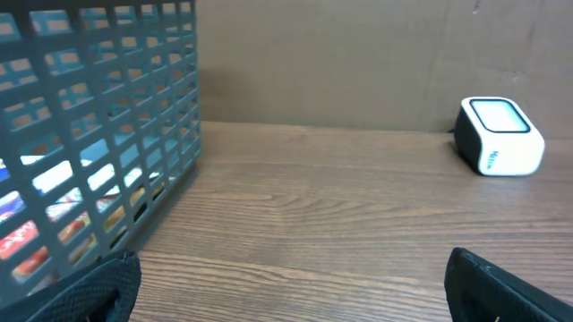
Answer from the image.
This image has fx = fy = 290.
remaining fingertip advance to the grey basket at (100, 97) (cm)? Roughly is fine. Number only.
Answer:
14
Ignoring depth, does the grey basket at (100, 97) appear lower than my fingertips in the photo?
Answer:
no
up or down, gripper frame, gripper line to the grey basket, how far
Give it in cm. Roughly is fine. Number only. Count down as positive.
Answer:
-2
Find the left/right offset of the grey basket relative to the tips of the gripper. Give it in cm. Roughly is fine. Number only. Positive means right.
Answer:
-13
